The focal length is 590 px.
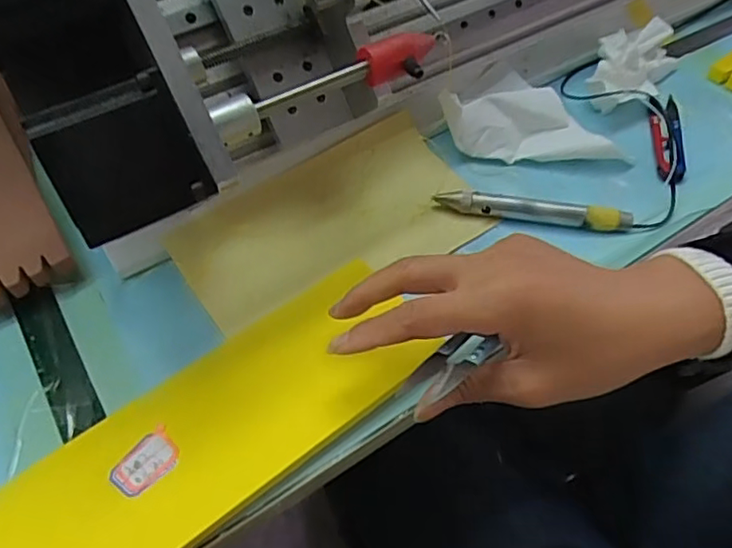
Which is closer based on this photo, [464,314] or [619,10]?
[464,314]

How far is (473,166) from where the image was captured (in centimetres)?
42.2

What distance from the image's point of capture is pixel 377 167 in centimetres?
41.3

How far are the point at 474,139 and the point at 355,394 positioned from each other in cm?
20.9

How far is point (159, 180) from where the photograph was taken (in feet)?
0.782

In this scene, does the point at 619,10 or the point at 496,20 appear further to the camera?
the point at 619,10

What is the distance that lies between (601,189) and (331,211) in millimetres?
187

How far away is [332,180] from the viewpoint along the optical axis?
1.307ft

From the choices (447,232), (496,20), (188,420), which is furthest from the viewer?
(496,20)

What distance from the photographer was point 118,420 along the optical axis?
0.980ft

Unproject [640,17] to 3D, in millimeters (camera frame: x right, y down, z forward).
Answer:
(237, -222, 511)

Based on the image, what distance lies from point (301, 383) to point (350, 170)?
166 mm

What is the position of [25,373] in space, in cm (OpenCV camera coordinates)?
(-19.1, 5.6, 33.2)

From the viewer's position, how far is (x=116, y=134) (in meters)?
0.233

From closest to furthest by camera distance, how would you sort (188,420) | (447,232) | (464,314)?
(464,314) < (188,420) < (447,232)

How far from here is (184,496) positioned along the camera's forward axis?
0.281m

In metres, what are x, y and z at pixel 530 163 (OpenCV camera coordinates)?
(0.117, -0.079, 0.420)

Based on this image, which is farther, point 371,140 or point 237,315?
point 371,140

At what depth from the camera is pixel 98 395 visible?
322mm

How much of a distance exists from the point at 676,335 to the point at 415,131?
0.238 meters

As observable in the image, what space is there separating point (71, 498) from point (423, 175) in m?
0.286

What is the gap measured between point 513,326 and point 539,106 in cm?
24.0

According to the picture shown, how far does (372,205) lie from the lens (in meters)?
0.398
